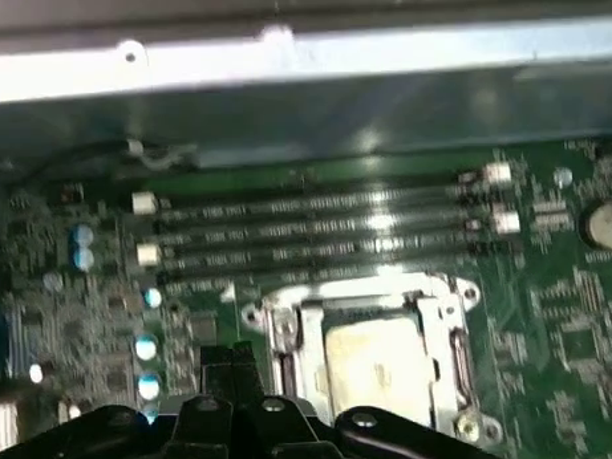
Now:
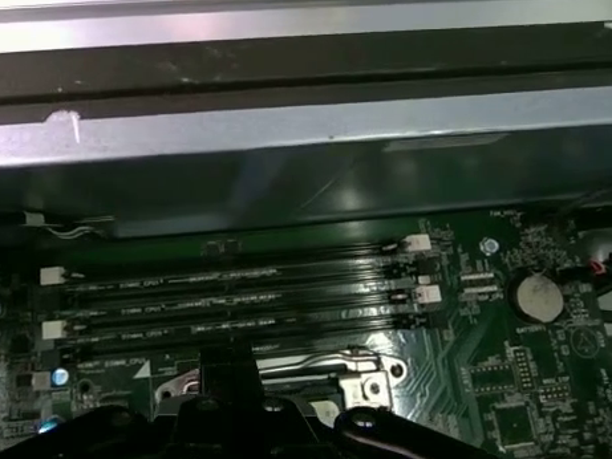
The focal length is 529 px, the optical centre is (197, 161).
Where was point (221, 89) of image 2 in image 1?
[427, 8]
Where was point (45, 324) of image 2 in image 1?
[139, 247]
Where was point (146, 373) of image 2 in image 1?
[231, 295]
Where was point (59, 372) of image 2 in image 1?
[150, 292]
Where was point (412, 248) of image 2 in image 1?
[488, 179]
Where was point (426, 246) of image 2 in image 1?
[505, 175]
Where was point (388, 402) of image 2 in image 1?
[461, 323]
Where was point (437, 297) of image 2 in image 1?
[510, 226]
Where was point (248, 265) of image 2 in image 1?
[328, 194]
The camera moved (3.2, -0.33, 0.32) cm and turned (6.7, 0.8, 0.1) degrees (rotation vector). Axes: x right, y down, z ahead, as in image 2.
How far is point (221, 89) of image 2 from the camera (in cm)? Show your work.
Match in image 1: (427, 8)
Lens distortion: small
Corrected for the turn = (427, 8) rotated by (-6.7, -0.8, -0.1) degrees = (412, 73)
Shift in x = 412 − 221 = 191 px
Pixels from centre = 412 − 197 = 215 px
Depth = (focal length × move right − pixels from centre × move ahead) ÷ shift = (529 × 3.2 − 215 × 0.32) ÷ 191 = (1692.8 − 68.8) ÷ 191 = 1624 ÷ 191 = 8.5 cm
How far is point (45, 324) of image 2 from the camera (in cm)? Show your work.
Match in image 1: (139, 247)
Lens distortion: small
Corrected for the turn = (139, 247) rotated by (-6.7, -0.8, -0.1) degrees = (130, 312)
Shift in x = 130 − 45 = 85 px
Pixels from centre = 130 − 197 = -67 px
Depth = (focal length × move right − pixels from centre × move ahead) ÷ shift = (529 × 3.2 − (-67) × 0.32) ÷ 85 = (1692.8 − (-21.44)) ÷ 85 = 1714.24 ÷ 85 = 20.2 cm
